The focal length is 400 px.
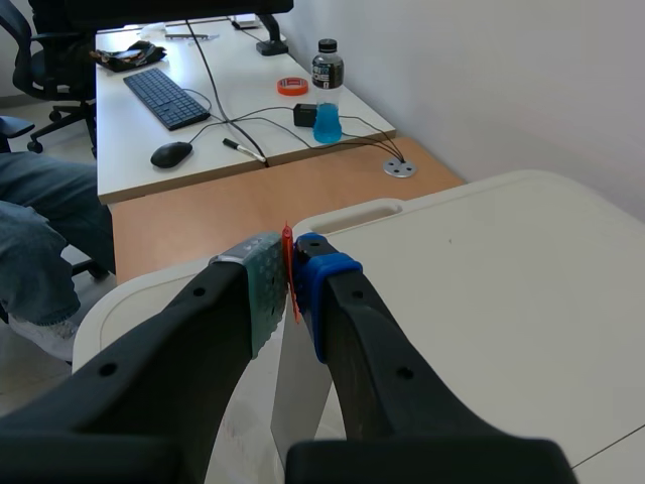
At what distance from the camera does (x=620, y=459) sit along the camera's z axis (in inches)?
9.77

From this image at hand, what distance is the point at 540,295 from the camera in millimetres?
344

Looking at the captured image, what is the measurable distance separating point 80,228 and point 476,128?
1080mm

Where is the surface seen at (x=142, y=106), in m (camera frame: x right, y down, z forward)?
(-0.504, -0.361, 1.061)

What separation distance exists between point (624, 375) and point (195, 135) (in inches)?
36.28

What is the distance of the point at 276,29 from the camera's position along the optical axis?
1.364 metres

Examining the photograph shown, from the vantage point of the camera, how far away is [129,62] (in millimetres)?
1240

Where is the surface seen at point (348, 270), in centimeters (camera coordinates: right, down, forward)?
(0.5, 0.8, 10.3)

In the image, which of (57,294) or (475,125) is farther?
(57,294)

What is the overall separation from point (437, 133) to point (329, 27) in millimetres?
562

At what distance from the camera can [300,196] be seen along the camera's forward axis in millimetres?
796

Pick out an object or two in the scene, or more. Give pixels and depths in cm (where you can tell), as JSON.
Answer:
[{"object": "plate", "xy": [300, 396]}, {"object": "keyboard", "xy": [166, 98], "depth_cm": 106.6}, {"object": "bottle", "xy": [325, 91], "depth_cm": 85.9}, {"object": "mouse", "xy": [172, 153], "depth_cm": 85.3}]

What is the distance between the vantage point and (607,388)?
28.2 centimetres

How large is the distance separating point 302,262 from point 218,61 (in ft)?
4.536

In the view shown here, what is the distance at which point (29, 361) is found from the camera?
50.42 inches

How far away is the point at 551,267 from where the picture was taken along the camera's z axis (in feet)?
1.204

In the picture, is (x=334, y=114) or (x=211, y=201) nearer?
(x=211, y=201)

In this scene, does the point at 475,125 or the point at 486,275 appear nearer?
the point at 486,275
